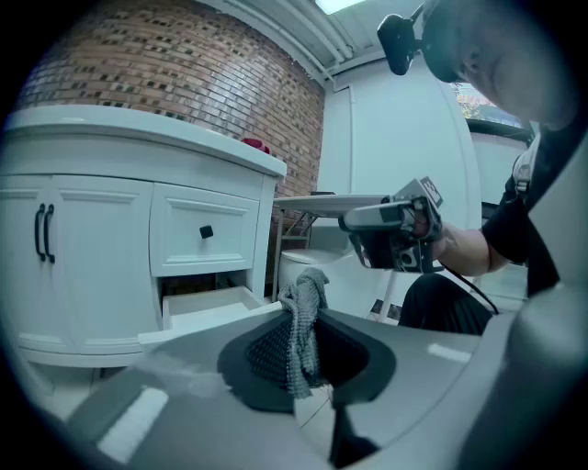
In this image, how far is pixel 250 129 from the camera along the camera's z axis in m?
0.793

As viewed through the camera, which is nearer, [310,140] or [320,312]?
[320,312]

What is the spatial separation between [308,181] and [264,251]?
1054 mm

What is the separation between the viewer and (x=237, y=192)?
1.256 ft

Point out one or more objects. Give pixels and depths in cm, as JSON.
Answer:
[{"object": "cloth", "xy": [301, 321], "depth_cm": 9.0}]

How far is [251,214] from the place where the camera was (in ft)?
1.406

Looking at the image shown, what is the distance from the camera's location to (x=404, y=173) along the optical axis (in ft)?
3.048

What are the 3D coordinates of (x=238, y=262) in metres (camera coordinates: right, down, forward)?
(-0.185, 0.079, 0.416)

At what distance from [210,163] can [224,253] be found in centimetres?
25.8

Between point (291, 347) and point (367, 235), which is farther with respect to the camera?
point (367, 235)

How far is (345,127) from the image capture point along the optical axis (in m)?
1.212

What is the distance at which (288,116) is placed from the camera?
998 millimetres

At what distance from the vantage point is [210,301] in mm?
377

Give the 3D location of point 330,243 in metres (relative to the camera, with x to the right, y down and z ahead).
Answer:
(0.307, 0.051, 1.251)

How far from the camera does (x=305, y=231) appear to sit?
1175mm

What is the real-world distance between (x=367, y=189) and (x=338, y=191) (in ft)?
0.908

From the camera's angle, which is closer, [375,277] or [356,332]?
[356,332]

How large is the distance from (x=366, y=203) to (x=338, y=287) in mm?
399
